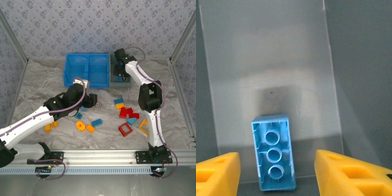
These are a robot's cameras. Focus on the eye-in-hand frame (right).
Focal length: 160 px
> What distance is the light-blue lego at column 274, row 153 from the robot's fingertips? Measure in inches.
Around 1.9 in to the light-blue lego at column 274, row 153.
